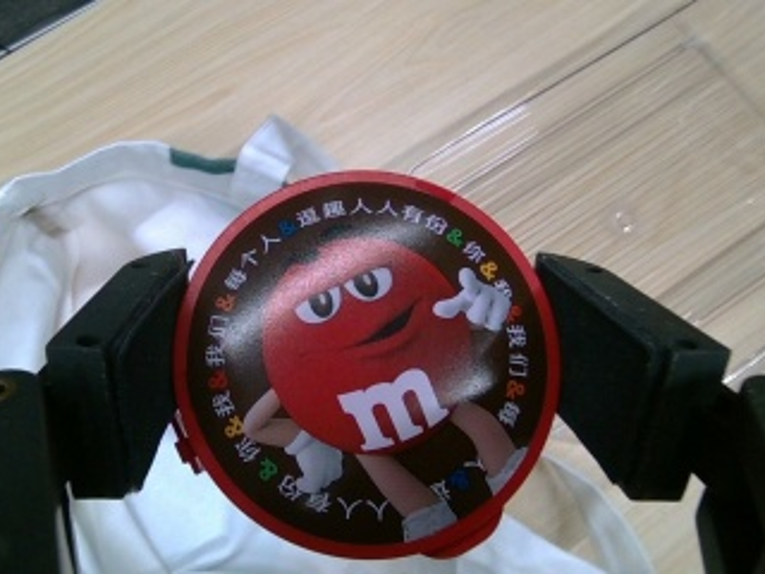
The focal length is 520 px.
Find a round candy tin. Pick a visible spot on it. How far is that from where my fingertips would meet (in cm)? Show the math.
Where the fingertips would meet: pixel (371, 296), depth ≈ 11.2 cm
Round candy tin: pixel (364, 352), depth ≈ 7.5 cm
Ahead = object depth - fingertip depth = 7.5 - 11.2 = -3.7 cm
Right of the fingertips ≈ -0.4 cm
Down from the fingertips ≈ 0.8 cm
Total distance = sqrt(ahead^2 + right^2 + down^2) = sqrt((-3.7)^2 + (-0.4)^2 + 0.8^2) = 3.8 cm
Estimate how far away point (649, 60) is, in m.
0.346
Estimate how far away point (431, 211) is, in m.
0.079
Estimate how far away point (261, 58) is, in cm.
35.2
